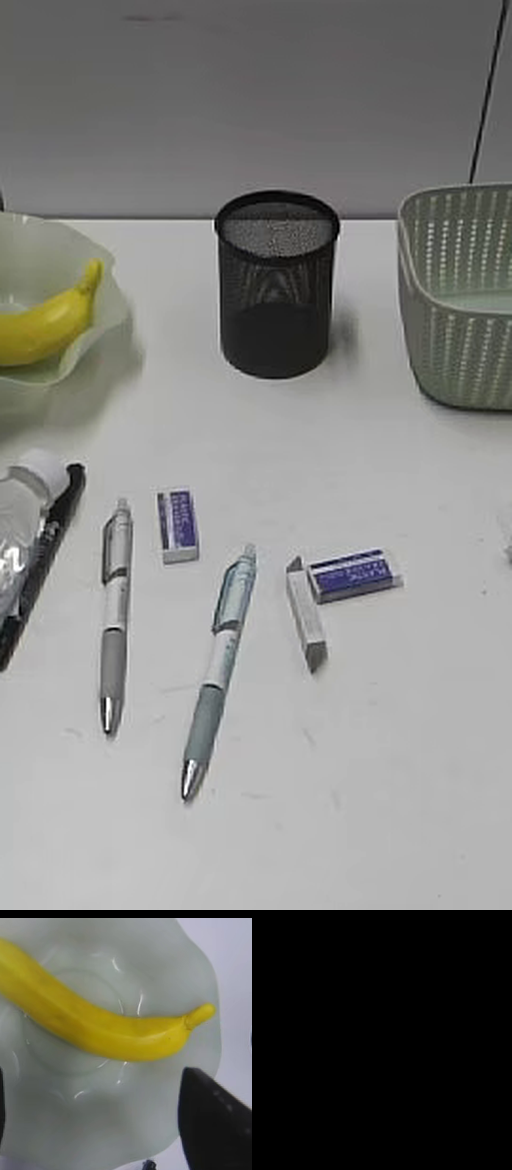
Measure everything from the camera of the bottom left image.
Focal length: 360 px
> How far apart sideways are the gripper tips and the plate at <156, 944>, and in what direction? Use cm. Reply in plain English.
The horizontal offset in the image from the tool tip to the plate at <156, 944> is 5.5 cm right.
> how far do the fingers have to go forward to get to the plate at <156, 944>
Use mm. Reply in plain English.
Looking down the gripper's axis, the fingertips are behind the plate at <156, 944> by 185 mm.
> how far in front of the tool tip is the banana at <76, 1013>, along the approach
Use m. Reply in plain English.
The axial distance from the jaws to the banana at <76, 1013> is 0.160 m.
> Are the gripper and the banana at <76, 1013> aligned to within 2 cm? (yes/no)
No.
